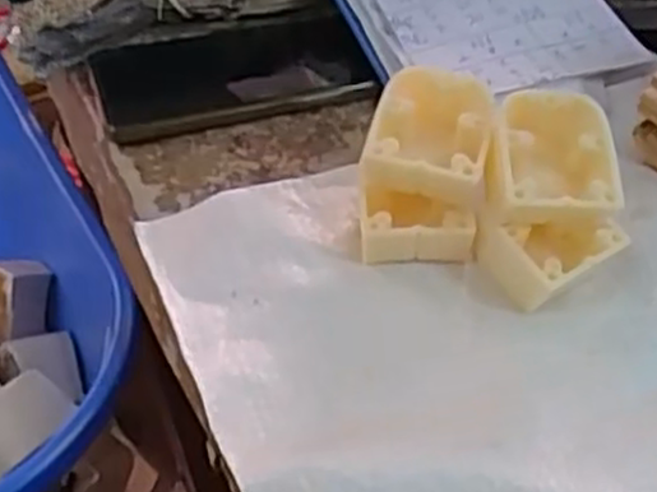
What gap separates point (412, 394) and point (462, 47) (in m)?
0.223

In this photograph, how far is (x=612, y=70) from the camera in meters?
0.487

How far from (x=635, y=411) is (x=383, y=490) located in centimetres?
10.8

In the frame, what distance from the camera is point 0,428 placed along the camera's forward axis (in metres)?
0.510

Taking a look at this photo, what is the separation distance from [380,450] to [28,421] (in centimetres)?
26.3

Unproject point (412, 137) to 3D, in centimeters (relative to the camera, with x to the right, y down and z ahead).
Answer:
(3.8, -4.8, 39.7)

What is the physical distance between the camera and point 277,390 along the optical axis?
0.356m

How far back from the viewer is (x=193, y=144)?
0.478 m

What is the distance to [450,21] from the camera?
0.506m

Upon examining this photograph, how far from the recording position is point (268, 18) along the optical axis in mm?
561

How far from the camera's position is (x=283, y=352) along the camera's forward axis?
14.76 inches

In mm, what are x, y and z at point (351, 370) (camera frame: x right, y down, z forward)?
(10, 50, 365)

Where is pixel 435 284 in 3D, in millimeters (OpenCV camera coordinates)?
(49, 18, 403)

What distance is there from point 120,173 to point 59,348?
170mm

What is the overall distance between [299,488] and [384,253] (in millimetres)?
123

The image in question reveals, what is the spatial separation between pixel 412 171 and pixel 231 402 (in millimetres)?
119

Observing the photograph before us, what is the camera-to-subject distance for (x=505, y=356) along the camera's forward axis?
14.34 inches

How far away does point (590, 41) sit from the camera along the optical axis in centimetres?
50.2
